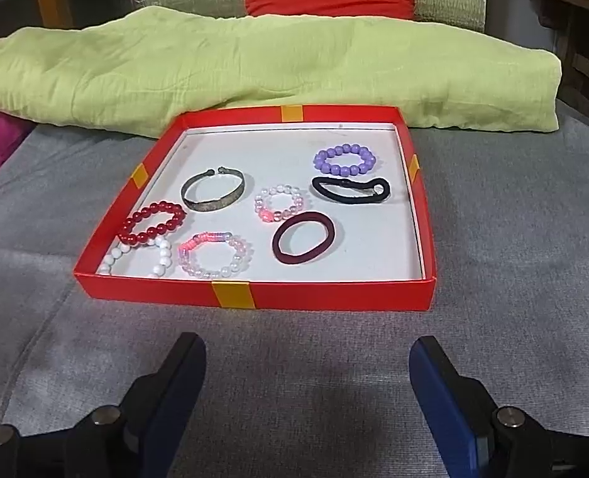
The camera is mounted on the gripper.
camera to the spot at <352, 66> distance pls
(in centimeters) Reply in plain English.
Roughly 45.8cm from the viewpoint.

I need to know if the spot at <345, 175> is closer than 80cm to the camera. Answer yes or no.
Yes

Estimate the distance between the camera and the spot at <445, 439>. (in centimeters) Reply in plain English.
Roughly 8.0cm.

Estimate the real-world distance between the spot at <352, 66> and the spot at <445, 439>. (in centimeters) Reply in plain English.
~46.7cm

What's the range from the camera to the spot at <506, 153>, in centimeters? Reply in plain English.
The depth is 39.5cm.

Give me the range from the camera to the spot at <568, 154>. (in centimeters) Reply in plain English.
About 38.9cm from the camera.

